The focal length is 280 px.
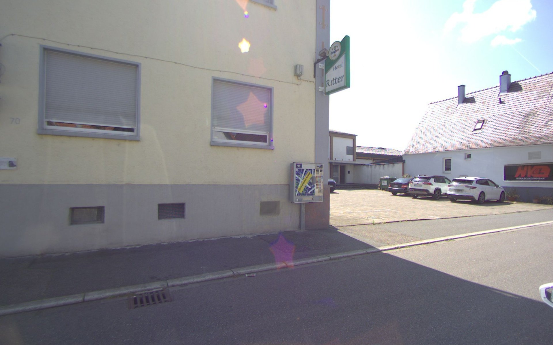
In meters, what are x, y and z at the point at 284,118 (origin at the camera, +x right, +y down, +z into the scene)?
(0.16, -1.49, 7.78)

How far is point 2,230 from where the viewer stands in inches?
196

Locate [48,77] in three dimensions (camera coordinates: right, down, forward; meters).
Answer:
(-4.42, -1.79, 5.45)

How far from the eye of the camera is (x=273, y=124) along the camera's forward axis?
24.9 ft

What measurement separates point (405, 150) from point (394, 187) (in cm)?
730

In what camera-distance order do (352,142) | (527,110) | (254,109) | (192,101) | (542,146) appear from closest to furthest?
1. (192,101)
2. (254,109)
3. (542,146)
4. (527,110)
5. (352,142)

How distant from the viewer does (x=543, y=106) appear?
20.0 m

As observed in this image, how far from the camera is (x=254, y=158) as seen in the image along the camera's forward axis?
7.35 meters

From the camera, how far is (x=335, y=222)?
8715mm

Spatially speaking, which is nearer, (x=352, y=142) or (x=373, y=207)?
(x=373, y=207)

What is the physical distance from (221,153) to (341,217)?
5131mm

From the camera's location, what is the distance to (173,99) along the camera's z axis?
6.40m

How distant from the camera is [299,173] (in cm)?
748

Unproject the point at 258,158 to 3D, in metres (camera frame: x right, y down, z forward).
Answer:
(-0.53, -0.39, 7.39)

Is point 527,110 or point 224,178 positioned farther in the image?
point 527,110

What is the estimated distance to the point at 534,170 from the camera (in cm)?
1865

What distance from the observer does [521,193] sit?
1940 centimetres

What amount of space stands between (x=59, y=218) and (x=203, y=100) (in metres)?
3.71

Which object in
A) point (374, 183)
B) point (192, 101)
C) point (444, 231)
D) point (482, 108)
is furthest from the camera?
point (374, 183)

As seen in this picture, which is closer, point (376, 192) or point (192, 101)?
point (192, 101)

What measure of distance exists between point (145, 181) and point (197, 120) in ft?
5.73

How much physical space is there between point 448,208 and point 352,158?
20.8 meters

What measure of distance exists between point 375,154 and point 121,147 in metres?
37.8
